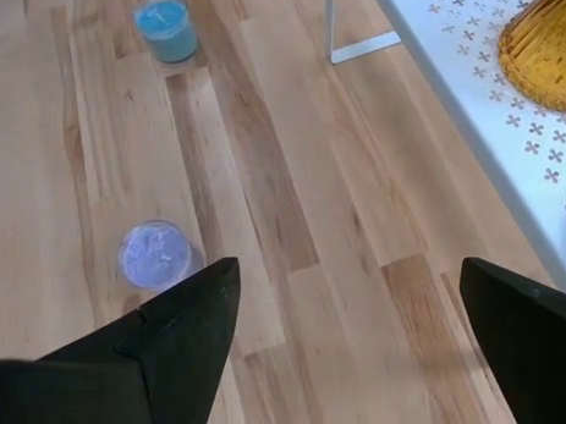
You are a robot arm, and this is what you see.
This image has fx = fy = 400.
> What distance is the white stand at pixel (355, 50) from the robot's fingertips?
34.8 centimeters
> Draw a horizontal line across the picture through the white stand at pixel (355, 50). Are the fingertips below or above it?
below
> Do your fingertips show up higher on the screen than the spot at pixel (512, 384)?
yes
